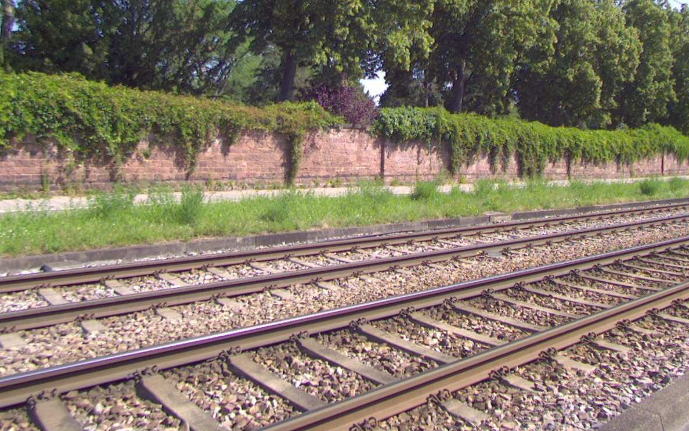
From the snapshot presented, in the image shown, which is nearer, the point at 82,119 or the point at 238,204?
the point at 238,204

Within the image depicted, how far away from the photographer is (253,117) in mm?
16955

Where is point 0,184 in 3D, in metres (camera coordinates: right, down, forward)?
(-7.62, -0.68, 12.78)

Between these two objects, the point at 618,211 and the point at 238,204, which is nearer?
the point at 238,204

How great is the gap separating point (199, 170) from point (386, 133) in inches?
296

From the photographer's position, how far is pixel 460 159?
80.2 ft

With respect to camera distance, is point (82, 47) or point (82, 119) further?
point (82, 47)

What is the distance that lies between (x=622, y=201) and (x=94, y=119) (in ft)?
48.3

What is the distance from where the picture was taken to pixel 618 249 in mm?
8552

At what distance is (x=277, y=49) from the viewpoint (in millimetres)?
23163

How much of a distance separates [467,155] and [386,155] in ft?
16.9

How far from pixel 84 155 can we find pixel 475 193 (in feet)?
31.8

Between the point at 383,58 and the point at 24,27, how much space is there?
1596cm

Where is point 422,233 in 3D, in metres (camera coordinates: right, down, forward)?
(1.39, 0.29, 10.36)

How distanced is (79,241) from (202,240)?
1632mm

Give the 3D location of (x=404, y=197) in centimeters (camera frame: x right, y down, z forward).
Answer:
(145, -44, 1403)

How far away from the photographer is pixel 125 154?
1460 cm

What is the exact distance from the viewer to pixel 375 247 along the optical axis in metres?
9.48

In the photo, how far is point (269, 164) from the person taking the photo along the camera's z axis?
17.7 metres

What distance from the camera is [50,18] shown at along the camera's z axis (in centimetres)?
2235

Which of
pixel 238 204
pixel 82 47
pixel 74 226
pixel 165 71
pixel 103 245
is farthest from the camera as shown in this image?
pixel 165 71

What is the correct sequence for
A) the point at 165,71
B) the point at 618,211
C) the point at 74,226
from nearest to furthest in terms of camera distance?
the point at 74,226 → the point at 618,211 → the point at 165,71

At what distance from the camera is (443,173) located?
23.6m
